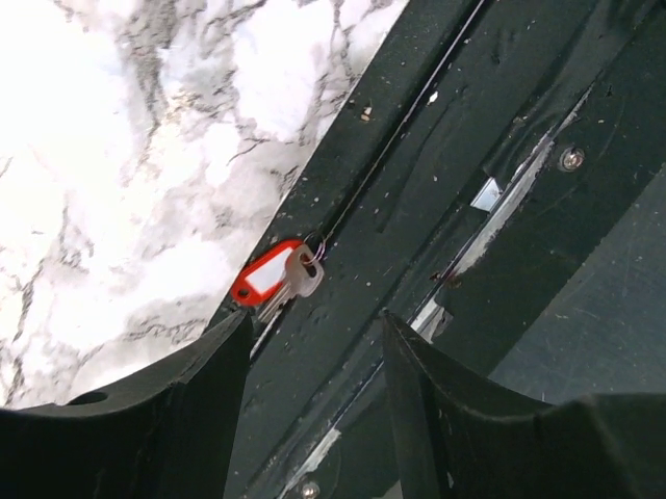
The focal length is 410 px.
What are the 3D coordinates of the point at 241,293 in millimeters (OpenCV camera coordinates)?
(-48, 20, 206)

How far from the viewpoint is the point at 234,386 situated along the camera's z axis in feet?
0.391

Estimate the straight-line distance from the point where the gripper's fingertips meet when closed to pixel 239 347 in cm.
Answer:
3.5

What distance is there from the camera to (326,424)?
0.795 feet

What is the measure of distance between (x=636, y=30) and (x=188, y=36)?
0.617 ft

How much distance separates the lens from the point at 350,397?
0.775 feet

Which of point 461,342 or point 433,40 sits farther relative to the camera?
point 461,342

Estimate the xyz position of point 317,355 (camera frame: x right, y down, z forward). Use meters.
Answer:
(-0.010, 0.055, 0.224)

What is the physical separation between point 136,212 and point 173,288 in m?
0.040

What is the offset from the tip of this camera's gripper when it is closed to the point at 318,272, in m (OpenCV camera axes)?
(-0.002, -0.010, 0.052)

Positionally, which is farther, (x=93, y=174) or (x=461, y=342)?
(x=461, y=342)

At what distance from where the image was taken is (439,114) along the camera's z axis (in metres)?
0.182

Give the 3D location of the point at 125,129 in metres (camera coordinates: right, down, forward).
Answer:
(-0.087, -0.052, 0.167)

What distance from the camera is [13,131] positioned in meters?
0.162

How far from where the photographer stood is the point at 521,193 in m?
0.199

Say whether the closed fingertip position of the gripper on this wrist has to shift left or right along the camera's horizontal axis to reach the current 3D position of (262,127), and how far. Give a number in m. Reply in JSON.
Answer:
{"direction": "left", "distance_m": 0.025}

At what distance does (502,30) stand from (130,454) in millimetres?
195

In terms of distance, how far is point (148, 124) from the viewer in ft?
0.548

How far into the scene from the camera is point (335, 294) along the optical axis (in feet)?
0.692

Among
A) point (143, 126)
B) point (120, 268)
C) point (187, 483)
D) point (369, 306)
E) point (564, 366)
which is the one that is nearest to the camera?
point (187, 483)

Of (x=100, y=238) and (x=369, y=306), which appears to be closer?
(x=100, y=238)

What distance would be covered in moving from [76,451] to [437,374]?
61 mm

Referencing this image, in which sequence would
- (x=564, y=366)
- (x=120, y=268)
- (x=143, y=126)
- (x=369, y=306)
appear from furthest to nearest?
(x=564, y=366)
(x=369, y=306)
(x=120, y=268)
(x=143, y=126)

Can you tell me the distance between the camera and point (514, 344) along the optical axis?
235 mm

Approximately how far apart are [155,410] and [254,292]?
14.0cm

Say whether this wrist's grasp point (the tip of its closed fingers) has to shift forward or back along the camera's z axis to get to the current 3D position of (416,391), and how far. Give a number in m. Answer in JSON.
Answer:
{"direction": "back", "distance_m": 0.060}

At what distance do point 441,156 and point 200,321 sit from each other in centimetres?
14.3
